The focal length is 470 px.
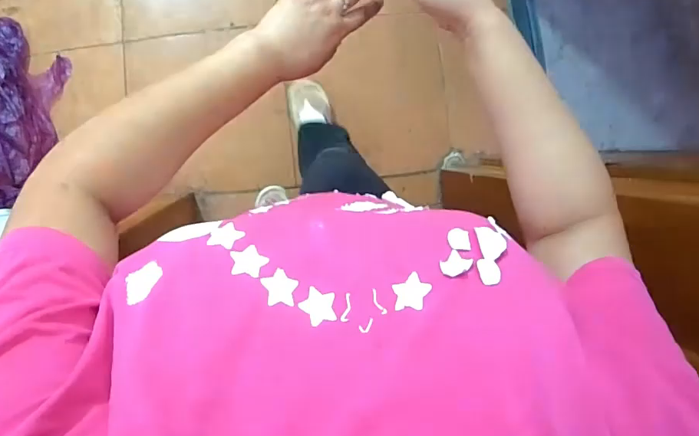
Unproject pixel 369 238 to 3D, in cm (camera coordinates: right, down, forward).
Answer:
(1.3, 1.3, 29.7)

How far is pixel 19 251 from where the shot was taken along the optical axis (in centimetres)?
23.8

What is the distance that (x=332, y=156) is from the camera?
886 millimetres

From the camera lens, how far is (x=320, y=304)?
267 mm

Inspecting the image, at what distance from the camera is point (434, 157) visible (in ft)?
4.780

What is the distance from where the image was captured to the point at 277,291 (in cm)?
26.4

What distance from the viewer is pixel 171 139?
35.1 centimetres

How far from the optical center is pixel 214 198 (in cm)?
137.6

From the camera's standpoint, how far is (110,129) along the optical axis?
0.311m

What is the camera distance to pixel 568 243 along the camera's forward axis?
0.369 metres

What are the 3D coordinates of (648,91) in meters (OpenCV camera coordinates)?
(1.261, -0.429, 1.624)
